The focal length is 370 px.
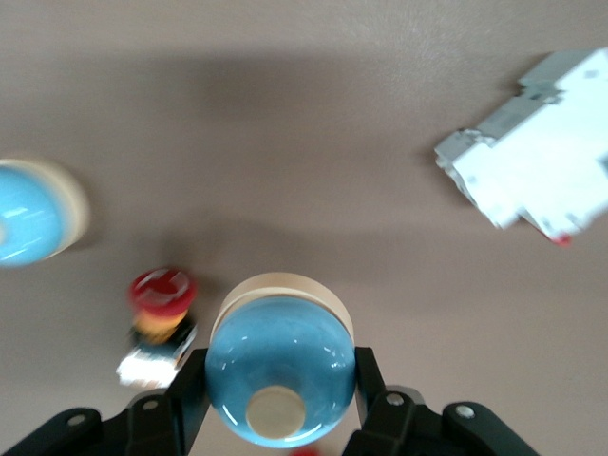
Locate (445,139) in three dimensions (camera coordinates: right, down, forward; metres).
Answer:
(0.075, -0.049, 0.198)

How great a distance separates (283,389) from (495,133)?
148 millimetres

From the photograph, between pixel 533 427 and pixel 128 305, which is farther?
pixel 533 427

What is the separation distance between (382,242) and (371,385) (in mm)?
113

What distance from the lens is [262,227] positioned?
0.737 ft

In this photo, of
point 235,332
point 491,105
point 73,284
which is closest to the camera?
point 235,332

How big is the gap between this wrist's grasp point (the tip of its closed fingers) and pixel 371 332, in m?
0.11

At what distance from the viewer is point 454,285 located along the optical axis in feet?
0.77

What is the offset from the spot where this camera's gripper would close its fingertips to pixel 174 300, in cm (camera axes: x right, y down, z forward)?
(-6.9, -1.7, 5.8)

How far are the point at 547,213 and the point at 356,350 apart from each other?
116mm

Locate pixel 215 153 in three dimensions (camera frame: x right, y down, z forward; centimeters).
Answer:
(-5.1, -4.3, 20.7)

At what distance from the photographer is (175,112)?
19.9 centimetres

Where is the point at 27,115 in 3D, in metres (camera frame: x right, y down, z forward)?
(-0.156, -0.064, 0.204)

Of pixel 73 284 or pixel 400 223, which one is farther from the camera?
pixel 73 284

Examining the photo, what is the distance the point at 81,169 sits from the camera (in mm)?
216

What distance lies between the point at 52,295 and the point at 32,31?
0.17 metres

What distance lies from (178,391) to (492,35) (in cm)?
20.6

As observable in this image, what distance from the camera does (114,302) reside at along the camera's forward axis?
0.834 feet

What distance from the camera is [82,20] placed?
0.18 metres

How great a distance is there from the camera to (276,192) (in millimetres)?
215

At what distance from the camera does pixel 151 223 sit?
228 millimetres

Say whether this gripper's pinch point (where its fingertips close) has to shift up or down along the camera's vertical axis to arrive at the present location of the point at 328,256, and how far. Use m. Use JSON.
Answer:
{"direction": "up", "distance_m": 0.043}

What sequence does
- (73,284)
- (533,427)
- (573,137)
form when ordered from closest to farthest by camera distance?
(573,137), (73,284), (533,427)

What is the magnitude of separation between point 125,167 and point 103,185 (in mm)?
20

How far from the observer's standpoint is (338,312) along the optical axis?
0.487 feet

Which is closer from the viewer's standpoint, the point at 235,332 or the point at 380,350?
the point at 235,332

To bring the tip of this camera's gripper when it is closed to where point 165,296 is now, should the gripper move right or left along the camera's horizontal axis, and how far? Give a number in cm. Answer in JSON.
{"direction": "left", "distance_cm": 7.4}
